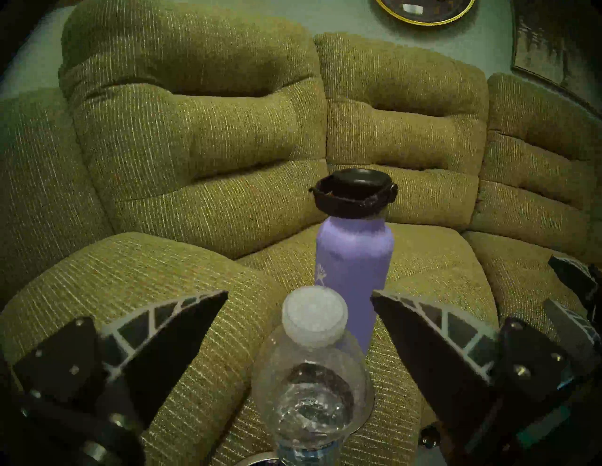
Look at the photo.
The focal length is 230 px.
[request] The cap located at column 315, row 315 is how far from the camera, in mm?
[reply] ~93 mm
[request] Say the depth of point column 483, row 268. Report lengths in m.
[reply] ~0.628 m
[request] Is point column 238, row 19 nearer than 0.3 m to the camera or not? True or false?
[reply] False
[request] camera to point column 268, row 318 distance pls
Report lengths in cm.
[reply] ~27.0 cm
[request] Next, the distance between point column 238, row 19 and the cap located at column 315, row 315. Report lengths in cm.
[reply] ~71.3 cm
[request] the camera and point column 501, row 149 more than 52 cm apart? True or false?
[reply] True
